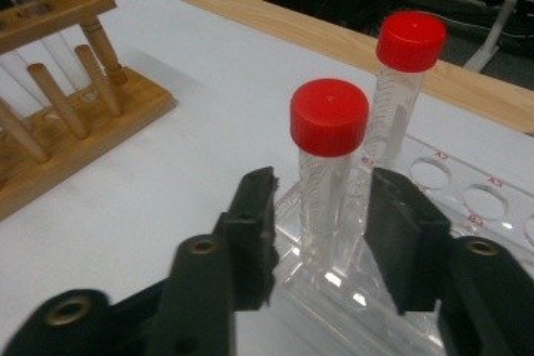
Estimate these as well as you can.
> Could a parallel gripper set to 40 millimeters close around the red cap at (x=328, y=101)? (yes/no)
yes
